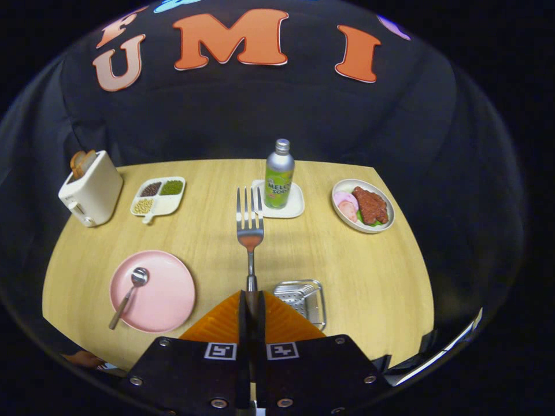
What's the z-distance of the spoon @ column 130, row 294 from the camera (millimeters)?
It's about 268 millimeters away.
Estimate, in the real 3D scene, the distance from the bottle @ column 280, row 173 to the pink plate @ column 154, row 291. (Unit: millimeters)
roughly 387 millimeters
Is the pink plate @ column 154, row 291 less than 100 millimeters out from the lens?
no
